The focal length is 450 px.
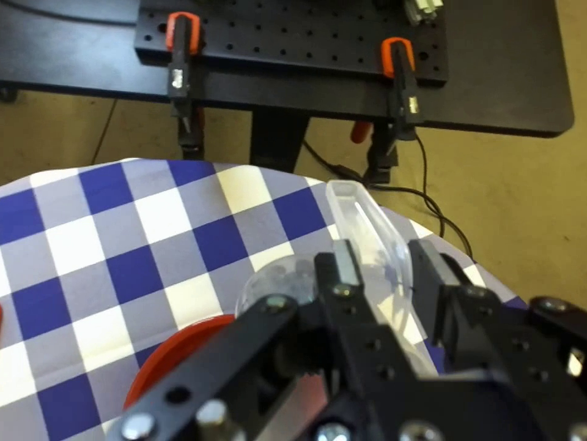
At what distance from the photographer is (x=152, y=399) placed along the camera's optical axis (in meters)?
0.089

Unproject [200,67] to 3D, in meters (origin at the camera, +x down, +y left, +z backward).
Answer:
(-0.155, 0.093, -0.453)

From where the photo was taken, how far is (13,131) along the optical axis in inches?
48.53

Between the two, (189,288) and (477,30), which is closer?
(189,288)

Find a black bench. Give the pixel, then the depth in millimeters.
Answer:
(89, 67), 449 millimeters

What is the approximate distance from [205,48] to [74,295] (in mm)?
263

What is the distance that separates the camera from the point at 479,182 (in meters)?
1.360

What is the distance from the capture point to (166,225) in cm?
42.6

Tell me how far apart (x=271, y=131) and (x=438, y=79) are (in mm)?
240

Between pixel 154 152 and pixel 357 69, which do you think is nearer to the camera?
pixel 357 69

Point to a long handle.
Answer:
(367, 239)

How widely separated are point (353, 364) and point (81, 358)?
363mm

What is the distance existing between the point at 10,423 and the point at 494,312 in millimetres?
403

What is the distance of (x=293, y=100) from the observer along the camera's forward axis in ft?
1.484

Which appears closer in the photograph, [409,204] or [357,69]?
[357,69]

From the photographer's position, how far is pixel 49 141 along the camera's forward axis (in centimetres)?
123.6

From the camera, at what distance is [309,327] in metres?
0.120

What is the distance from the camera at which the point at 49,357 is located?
1.260ft

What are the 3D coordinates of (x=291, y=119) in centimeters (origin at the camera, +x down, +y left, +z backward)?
(-13.3, 0.2, -59.1)
